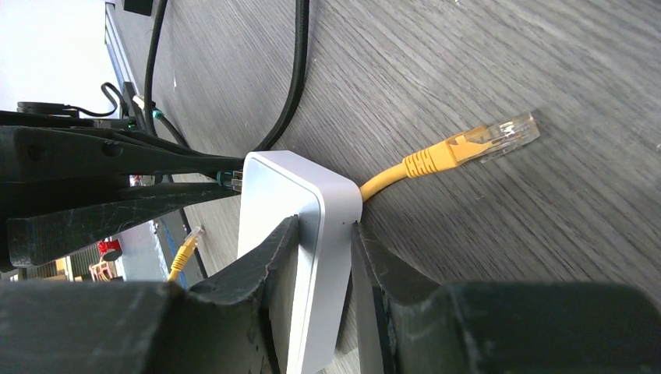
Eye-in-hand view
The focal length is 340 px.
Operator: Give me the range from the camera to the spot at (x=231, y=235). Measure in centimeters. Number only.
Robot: 27.7
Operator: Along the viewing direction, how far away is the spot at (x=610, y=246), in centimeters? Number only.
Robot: 8.7
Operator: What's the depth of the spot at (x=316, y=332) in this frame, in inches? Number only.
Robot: 6.3
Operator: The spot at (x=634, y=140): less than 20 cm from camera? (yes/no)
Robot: Yes.
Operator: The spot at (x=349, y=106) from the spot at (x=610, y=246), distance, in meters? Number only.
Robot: 0.108
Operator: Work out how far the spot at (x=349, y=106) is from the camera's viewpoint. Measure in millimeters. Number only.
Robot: 156
